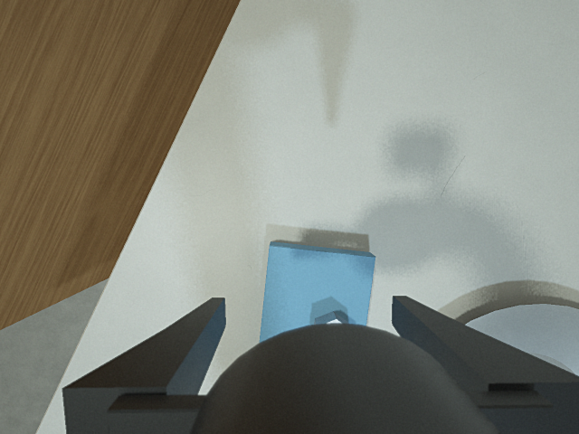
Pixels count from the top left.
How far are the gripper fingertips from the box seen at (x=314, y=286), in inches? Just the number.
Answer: 4.5
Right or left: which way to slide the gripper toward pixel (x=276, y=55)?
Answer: left
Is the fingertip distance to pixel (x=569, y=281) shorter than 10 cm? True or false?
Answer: False
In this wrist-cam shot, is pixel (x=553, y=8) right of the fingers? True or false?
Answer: True
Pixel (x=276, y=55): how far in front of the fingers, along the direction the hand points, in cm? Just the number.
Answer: 13.5
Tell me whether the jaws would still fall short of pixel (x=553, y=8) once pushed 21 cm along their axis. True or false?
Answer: False
